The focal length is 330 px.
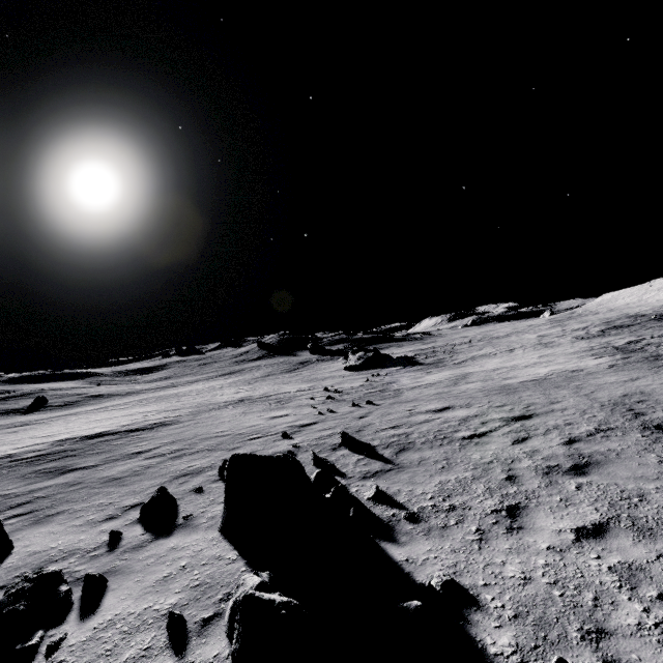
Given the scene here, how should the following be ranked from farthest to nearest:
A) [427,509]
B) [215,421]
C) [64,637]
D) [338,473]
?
[215,421] > [338,473] > [427,509] > [64,637]

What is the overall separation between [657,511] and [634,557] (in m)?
1.43

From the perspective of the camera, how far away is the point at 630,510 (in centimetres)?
512

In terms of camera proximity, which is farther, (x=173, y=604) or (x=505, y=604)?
(x=173, y=604)

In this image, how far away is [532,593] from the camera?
3.81 meters

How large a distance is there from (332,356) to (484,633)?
197 ft

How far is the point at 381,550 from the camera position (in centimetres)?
499

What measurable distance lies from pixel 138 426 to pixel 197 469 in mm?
11933

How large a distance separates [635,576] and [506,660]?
2061mm

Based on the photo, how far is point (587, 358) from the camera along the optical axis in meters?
19.8

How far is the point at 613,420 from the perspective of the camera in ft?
30.3

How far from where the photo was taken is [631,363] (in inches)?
653

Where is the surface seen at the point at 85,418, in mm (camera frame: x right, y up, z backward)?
(-19714, -6931, -26562)

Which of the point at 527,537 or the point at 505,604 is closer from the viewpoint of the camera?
the point at 505,604

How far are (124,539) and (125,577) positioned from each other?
1493 mm

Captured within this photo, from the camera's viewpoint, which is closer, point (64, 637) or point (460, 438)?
point (64, 637)

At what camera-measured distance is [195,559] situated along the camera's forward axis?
5.40 metres

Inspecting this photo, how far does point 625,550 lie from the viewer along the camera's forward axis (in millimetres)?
4277

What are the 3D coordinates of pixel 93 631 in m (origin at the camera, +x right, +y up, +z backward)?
(-2.96, -3.73, -4.12)

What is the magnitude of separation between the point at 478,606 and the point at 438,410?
32.2 feet

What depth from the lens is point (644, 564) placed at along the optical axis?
4.01 meters

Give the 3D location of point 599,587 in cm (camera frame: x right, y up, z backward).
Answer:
(303, -290, -376)

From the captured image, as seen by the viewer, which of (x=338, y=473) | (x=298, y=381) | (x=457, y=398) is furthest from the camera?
(x=298, y=381)
